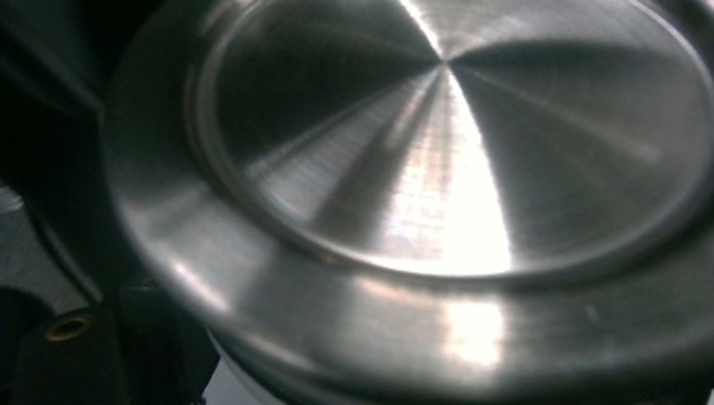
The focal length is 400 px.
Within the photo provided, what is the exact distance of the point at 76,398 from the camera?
0.182 feet

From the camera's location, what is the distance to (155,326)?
0.240 feet

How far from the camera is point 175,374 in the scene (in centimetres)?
7.5

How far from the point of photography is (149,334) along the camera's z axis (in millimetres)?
73
